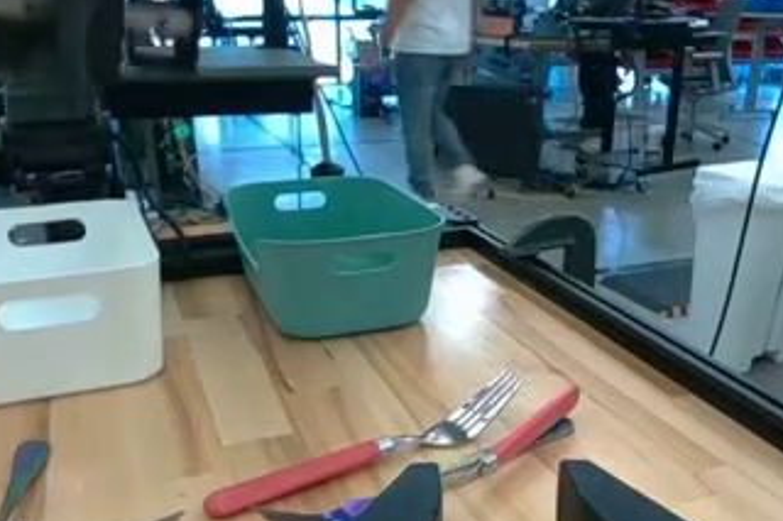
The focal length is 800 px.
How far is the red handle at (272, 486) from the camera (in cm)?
41.5
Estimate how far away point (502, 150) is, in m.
4.791
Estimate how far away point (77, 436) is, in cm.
46.0
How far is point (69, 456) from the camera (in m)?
0.440
